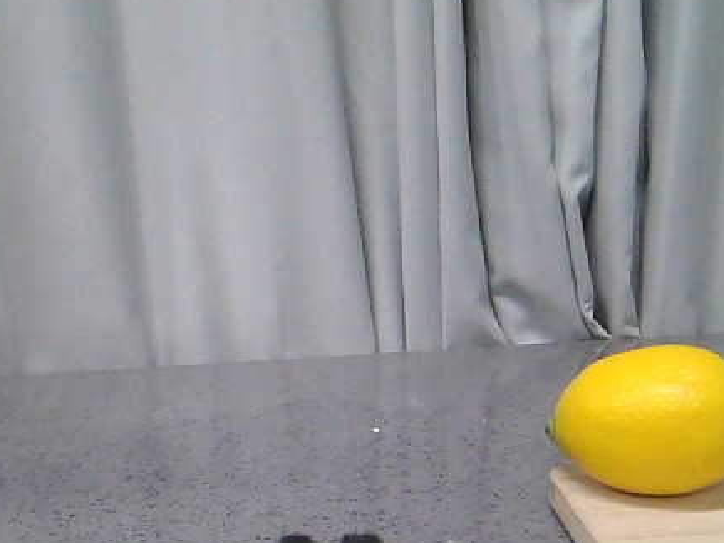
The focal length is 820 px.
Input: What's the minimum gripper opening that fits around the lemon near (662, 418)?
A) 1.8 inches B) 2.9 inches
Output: B
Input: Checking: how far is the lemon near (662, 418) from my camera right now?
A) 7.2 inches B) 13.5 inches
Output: B
